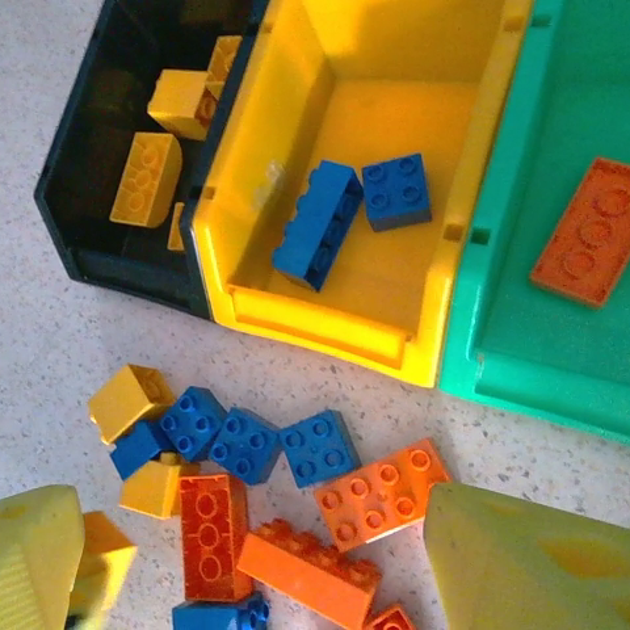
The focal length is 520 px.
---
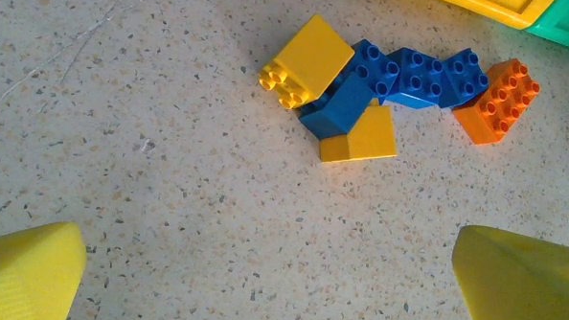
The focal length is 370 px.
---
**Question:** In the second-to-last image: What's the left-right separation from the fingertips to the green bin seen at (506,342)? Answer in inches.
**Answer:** 4.8in to the right

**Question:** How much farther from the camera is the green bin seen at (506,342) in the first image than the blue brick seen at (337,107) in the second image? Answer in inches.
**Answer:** 1.7in

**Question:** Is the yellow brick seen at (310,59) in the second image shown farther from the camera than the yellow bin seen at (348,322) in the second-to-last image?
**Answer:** Nope

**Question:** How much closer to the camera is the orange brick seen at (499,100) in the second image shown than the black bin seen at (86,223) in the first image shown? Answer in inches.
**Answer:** 3.1in

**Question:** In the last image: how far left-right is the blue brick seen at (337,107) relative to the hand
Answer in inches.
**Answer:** 1.5in to the right

